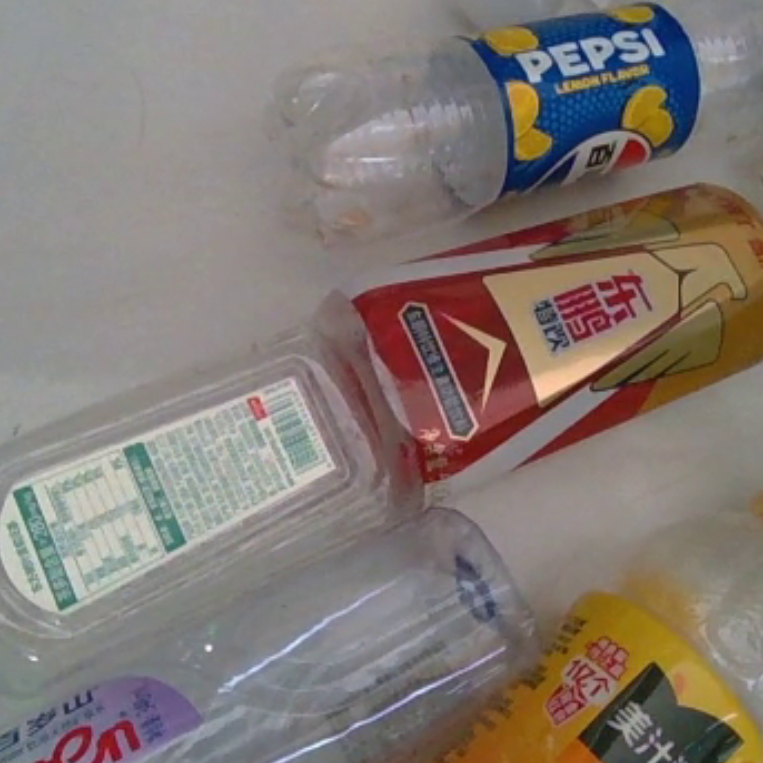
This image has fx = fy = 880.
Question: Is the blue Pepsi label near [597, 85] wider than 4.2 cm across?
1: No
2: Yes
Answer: 2: Yes

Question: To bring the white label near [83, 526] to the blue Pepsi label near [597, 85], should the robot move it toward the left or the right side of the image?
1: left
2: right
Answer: 2: right

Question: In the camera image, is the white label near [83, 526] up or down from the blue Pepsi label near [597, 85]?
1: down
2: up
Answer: 1: down

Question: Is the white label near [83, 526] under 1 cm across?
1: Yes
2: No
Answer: 2: No

